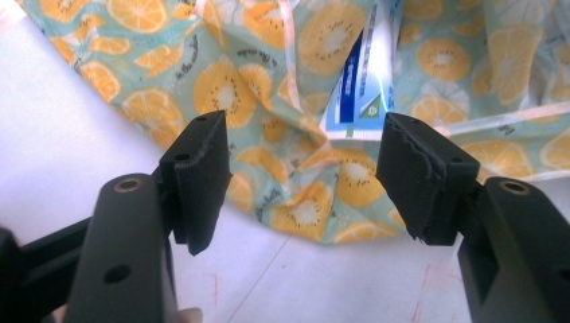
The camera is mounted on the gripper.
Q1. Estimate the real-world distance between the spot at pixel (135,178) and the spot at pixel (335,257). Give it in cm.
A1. My estimate is 14.9 cm.

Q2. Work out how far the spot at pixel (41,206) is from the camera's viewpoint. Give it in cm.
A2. The spot at pixel (41,206) sits about 19.8 cm away.

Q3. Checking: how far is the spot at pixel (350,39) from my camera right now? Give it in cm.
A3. It's about 19.7 cm away.

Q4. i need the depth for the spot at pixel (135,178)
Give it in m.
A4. Around 0.080 m.

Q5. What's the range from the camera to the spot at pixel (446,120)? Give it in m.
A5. It's 0.217 m away.

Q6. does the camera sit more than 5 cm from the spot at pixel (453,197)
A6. yes

